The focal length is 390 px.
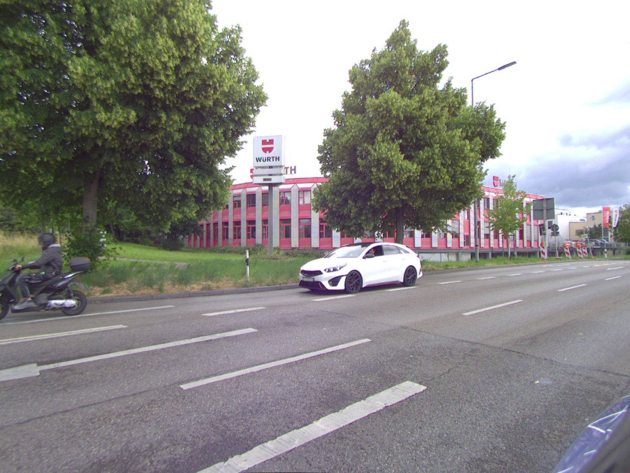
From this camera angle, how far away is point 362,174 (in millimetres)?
19406

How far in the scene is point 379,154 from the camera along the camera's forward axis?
1643 centimetres

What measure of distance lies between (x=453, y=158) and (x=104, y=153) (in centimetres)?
1384

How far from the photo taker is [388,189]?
690 inches

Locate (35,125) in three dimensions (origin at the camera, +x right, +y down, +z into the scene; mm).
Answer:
(-7370, -2809, 9773)

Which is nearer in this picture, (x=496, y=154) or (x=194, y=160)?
(x=194, y=160)

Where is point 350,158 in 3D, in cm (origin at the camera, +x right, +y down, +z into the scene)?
(177, -376, 1974)

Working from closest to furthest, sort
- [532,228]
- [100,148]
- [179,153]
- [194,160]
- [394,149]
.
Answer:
1. [100,148]
2. [179,153]
3. [194,160]
4. [394,149]
5. [532,228]

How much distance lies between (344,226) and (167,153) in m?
11.6

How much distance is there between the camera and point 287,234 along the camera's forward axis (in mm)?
42395

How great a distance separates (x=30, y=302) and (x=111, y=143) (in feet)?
12.8

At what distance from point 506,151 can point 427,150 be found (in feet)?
16.7

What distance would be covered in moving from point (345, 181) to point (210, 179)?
9.40m

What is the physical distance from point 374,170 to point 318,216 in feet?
76.3

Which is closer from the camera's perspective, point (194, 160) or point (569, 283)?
point (194, 160)

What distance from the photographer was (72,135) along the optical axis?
392 inches

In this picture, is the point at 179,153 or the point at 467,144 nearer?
the point at 179,153

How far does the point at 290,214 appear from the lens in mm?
40483

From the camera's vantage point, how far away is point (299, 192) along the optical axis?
132 feet

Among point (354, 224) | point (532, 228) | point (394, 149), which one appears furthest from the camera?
point (532, 228)

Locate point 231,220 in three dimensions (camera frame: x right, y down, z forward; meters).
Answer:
(-9.51, -1.68, 44.02)

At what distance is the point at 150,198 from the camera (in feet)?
38.1

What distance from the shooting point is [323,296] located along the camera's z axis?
32.9 ft
